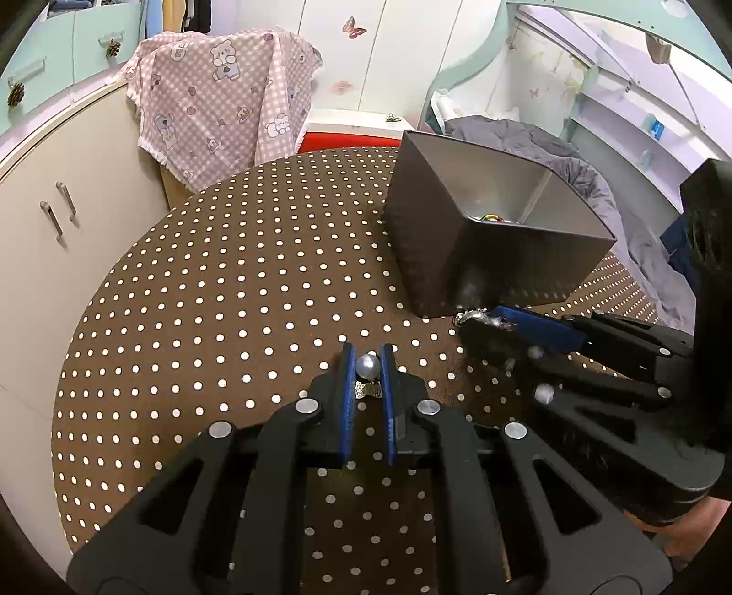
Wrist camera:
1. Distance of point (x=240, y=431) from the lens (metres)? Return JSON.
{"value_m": 0.068}
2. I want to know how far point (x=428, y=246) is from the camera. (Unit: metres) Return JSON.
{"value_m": 0.136}
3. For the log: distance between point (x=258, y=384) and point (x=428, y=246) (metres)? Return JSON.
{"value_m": 0.102}
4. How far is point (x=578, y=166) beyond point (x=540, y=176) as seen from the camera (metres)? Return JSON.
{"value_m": 0.593}
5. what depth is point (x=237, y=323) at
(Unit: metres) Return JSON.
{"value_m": 0.126}
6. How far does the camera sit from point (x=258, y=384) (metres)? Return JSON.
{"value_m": 0.110}
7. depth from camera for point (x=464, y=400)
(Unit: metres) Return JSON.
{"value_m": 0.122}
